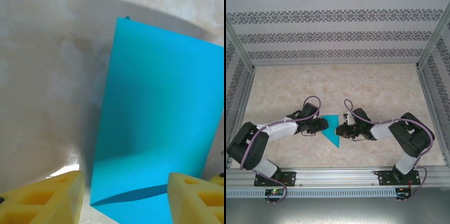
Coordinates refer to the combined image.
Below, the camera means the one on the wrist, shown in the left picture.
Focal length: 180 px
**Question:** Starting from the current fingertip position, how should the arm move in the gripper frame to reach the plain teal paper at (164, 102)?
**Answer:** right 23 mm, up 28 mm and forward 35 mm

